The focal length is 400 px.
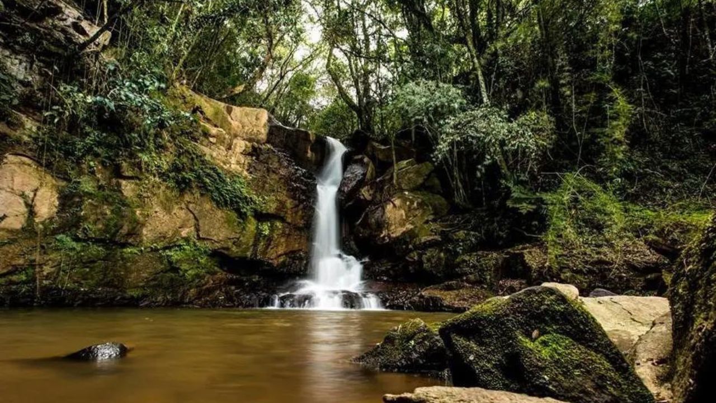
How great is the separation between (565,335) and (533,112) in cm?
840

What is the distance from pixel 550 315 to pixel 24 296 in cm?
942

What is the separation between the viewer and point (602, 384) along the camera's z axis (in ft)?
8.42

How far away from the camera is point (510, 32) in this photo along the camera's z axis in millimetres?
12242

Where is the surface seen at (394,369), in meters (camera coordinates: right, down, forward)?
(0.32, 1.50, 3.58)

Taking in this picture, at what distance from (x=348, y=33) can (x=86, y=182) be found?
10.5 meters

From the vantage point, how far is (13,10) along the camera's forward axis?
8375 millimetres

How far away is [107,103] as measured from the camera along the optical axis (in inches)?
307

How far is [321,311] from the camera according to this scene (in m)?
9.39

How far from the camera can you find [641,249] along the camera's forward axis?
878cm

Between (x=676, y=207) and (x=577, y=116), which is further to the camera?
(x=577, y=116)

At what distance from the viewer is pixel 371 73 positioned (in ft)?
55.3

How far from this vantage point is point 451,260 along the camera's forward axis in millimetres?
11562

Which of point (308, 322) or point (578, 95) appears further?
point (578, 95)

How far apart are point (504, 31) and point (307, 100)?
1319 centimetres

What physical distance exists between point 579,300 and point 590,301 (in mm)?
274

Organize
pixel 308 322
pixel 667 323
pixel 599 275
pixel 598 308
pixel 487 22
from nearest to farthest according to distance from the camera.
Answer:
pixel 667 323 < pixel 598 308 < pixel 308 322 < pixel 599 275 < pixel 487 22

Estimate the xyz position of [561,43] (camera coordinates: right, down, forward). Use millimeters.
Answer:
(5838, -4521, 11484)

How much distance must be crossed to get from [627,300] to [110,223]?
9660mm

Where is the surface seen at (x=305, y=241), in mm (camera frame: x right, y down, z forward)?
(-1758, 1330, 13305)

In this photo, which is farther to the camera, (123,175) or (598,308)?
(123,175)

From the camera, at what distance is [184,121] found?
11195 mm

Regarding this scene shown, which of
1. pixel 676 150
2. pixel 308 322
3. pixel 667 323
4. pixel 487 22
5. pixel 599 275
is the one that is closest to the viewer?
pixel 667 323
